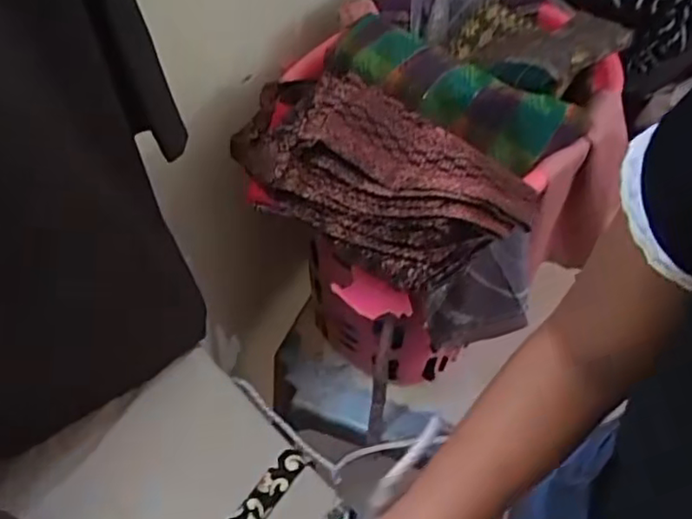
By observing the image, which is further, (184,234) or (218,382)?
(184,234)

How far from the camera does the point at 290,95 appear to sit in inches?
28.66

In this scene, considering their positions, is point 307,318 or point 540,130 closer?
point 540,130

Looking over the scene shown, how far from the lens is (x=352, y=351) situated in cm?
101.7

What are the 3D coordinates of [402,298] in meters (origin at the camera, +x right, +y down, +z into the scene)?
(0.058, 0.040, 0.668)

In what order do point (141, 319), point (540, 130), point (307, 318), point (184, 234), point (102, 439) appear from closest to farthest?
point (102, 439)
point (141, 319)
point (540, 130)
point (184, 234)
point (307, 318)

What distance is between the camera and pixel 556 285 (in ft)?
3.272

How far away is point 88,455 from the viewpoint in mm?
559

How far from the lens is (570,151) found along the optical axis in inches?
28.02

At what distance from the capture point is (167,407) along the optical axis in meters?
0.594

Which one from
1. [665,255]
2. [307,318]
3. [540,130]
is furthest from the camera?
[307,318]

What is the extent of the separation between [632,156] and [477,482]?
211 millimetres

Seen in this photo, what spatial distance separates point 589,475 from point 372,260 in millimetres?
251

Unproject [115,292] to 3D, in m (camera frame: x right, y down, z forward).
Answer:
(-0.213, 0.031, 0.605)

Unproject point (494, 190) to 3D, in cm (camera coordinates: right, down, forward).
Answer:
(13.9, -6.5, 61.3)

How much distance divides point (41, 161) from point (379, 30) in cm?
44.9

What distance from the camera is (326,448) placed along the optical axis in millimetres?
979

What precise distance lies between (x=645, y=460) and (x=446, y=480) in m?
0.162

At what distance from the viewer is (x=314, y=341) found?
1076 millimetres

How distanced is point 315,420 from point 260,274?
279 mm

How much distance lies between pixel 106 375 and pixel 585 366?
0.462 meters

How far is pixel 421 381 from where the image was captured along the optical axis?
1.009 meters

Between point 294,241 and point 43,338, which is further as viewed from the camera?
point 294,241
